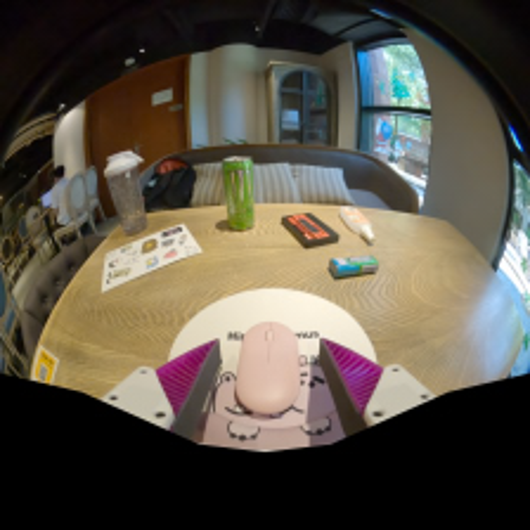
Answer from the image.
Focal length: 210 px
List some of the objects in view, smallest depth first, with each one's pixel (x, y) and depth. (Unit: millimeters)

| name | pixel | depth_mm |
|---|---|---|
| pink computer mouse | [268, 372] | 167 |
| white oval placemat | [313, 318] | 244 |
| blue green small packet | [353, 266] | 300 |
| clear plastic tumbler | [121, 171] | 341 |
| green drink can | [237, 171] | 359 |
| sticker sheet | [143, 256] | 368 |
| black red cassette tape | [306, 228] | 407 |
| striped cushion | [315, 185] | 1120 |
| black backpack | [173, 188] | 1127 |
| striped cushion | [273, 183] | 1129 |
| striped cushion | [209, 190] | 1200 |
| glass door cabinet | [299, 98] | 1871 |

